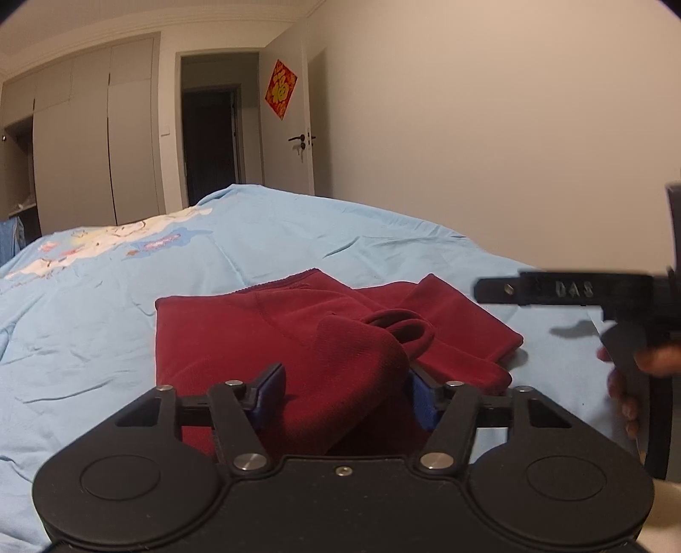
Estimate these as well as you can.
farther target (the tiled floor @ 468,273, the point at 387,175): Not visible.
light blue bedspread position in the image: 106,306
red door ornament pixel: 281,89
